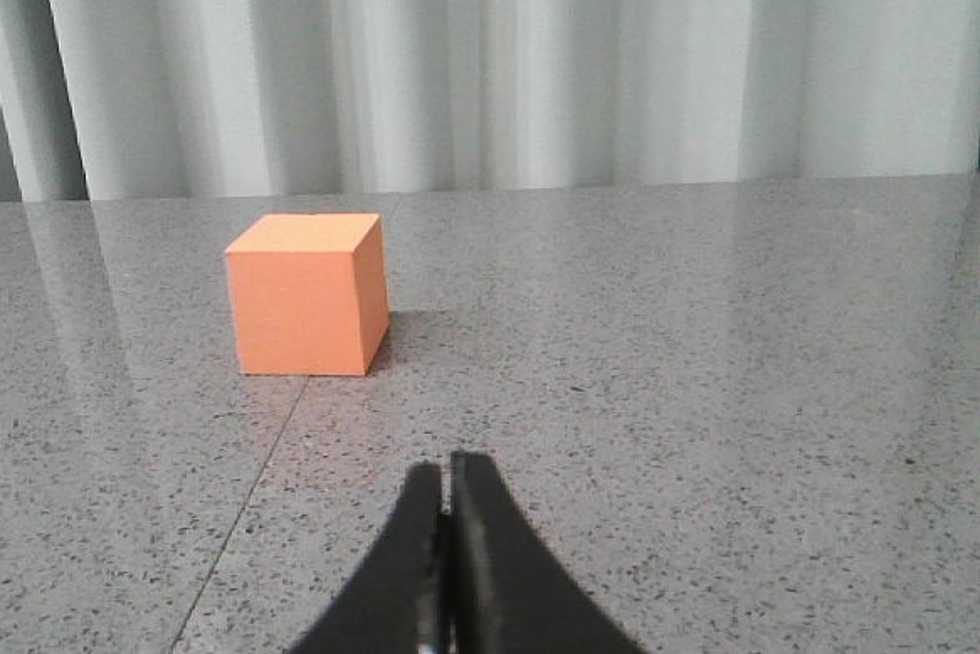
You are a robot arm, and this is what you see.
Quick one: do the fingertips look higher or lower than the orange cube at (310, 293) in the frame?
In the frame, the fingertips appear lower than the orange cube at (310, 293).
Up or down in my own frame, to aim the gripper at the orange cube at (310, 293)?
The gripper should go down.
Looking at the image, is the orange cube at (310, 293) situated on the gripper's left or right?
The orange cube at (310, 293)? left.
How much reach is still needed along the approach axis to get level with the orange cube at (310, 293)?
Estimated 25.5 cm.
